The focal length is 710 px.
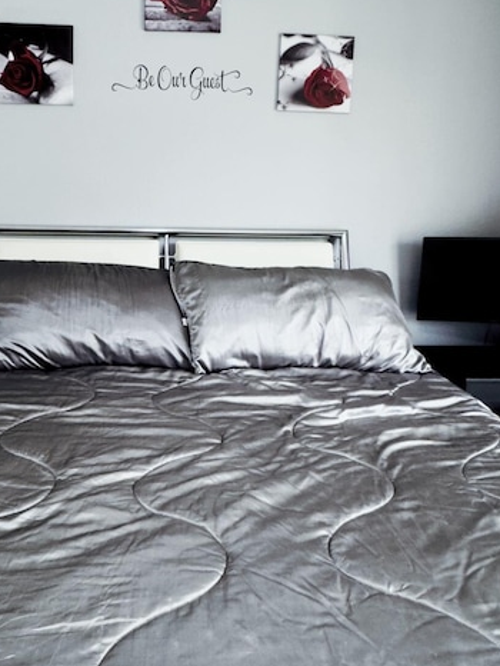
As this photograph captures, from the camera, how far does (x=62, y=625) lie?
3.30ft

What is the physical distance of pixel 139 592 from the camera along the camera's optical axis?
3.58ft

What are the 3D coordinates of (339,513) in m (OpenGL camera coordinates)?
(0.17, -0.34, -1.40)

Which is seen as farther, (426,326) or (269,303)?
(426,326)

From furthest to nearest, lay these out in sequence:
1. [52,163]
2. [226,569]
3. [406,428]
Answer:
[52,163]
[406,428]
[226,569]

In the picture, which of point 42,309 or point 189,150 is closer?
point 42,309

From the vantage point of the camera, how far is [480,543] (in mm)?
1320

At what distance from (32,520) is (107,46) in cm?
193

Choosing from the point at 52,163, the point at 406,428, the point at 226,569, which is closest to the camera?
the point at 226,569

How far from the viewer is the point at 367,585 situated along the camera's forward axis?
46.3 inches

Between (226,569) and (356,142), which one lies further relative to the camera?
(356,142)

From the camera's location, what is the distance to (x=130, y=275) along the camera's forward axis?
2372mm

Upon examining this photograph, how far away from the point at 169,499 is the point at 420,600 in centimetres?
50

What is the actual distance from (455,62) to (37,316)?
1.93 meters

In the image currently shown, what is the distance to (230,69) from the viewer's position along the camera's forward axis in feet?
8.76

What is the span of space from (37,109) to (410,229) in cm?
157

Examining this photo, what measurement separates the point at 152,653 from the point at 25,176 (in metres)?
2.07

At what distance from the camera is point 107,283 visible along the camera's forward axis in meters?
2.30

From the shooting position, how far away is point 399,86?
2822 millimetres

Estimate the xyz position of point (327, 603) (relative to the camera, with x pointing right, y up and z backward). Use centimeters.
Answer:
(11, -40, -111)

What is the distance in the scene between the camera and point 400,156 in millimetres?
2885

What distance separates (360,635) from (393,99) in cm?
228

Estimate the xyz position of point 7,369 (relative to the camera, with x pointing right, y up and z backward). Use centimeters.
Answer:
(-75, -11, -214)
